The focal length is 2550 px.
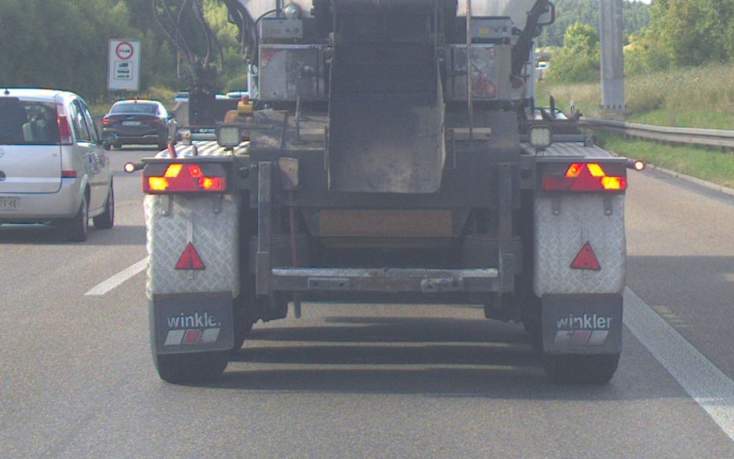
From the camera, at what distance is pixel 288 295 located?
41.1 feet

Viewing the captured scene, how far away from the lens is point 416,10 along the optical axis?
12.9 m

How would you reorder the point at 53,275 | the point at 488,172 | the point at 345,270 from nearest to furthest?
the point at 488,172 < the point at 345,270 < the point at 53,275

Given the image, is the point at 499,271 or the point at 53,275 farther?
the point at 53,275

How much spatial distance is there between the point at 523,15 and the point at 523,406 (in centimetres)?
210

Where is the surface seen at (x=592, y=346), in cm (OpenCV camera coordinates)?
(111, 57, 1257)

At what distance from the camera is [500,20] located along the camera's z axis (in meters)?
13.2

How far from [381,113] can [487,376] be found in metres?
1.73

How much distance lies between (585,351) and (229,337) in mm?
1759

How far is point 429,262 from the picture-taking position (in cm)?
1436

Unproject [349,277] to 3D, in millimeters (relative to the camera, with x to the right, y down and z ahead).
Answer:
(-85, 235, 12769)

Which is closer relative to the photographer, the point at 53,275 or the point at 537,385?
the point at 537,385

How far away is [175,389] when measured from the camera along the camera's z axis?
1318 centimetres

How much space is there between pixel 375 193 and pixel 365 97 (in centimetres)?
61

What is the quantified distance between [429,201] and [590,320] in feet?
3.22

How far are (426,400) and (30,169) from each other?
13225 mm

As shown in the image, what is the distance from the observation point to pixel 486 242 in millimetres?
13086

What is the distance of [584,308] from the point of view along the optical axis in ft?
41.1

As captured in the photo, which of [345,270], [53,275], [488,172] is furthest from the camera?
[53,275]

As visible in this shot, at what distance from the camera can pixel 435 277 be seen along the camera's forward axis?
42.6ft

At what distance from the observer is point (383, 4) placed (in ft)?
42.5

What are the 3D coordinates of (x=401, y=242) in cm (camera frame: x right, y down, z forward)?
(17, 6, 1272)

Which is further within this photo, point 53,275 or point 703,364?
point 53,275
